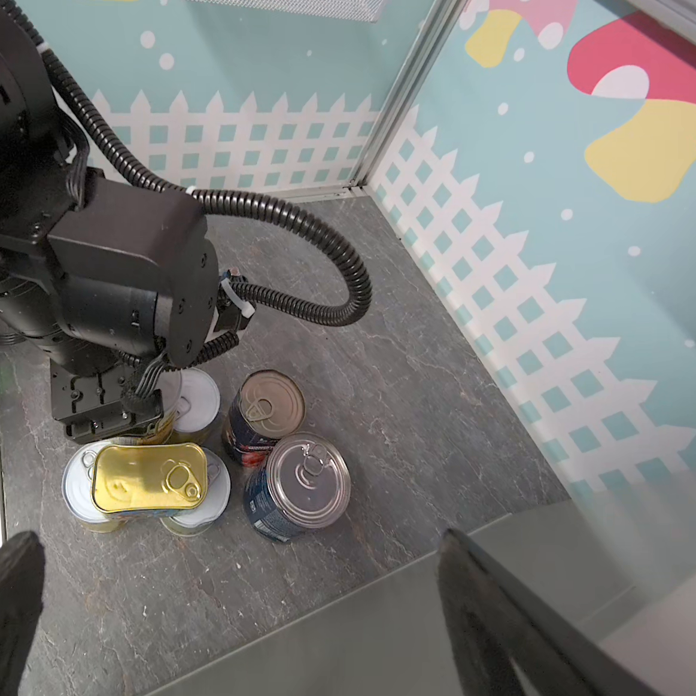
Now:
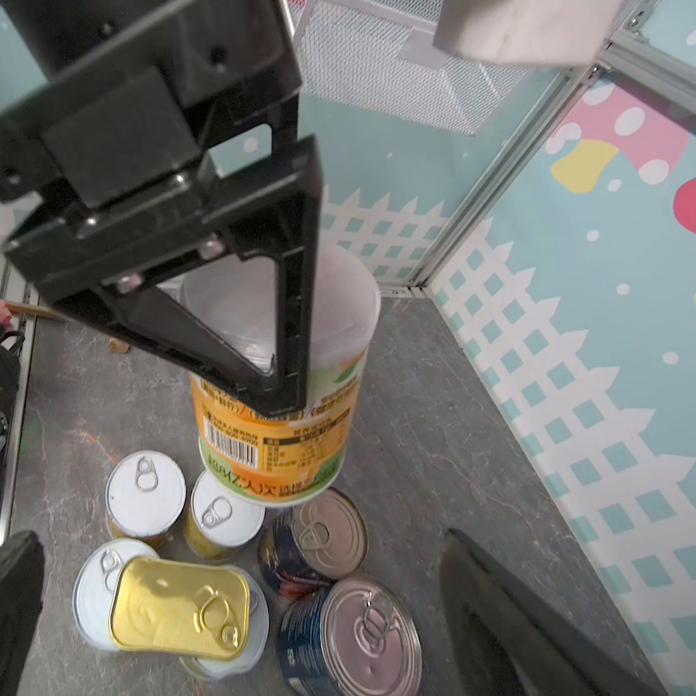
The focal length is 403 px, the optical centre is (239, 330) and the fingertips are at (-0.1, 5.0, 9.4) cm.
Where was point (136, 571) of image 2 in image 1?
[107, 457]
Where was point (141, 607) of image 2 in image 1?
[116, 482]
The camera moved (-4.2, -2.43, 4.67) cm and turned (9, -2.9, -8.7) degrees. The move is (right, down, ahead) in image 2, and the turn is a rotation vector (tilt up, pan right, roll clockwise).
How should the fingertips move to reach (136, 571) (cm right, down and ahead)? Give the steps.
Match in image 1: (107, 457)
Lens distortion: small, but non-square pixels can throw off triangulation
Depth ≈ 30.1 cm
Right of the camera ≈ -7.7 cm
Down from the camera ≈ 16.9 cm
From the fingertips = (right, down, depth) - fingertips = (-7.7, 16.9, 30.1) - (-0.1, 5.0, 9.4) = (-7.6, 11.9, 20.7) cm
If I closed now, would that point be between the fingertips? no
